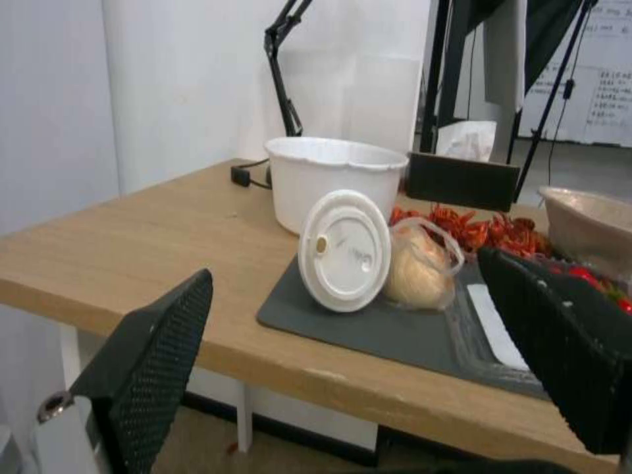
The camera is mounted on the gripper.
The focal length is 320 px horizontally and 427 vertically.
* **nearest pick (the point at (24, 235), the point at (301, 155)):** the point at (24, 235)
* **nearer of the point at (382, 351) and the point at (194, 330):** the point at (194, 330)
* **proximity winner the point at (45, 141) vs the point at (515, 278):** the point at (515, 278)
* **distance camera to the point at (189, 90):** 0.892 m
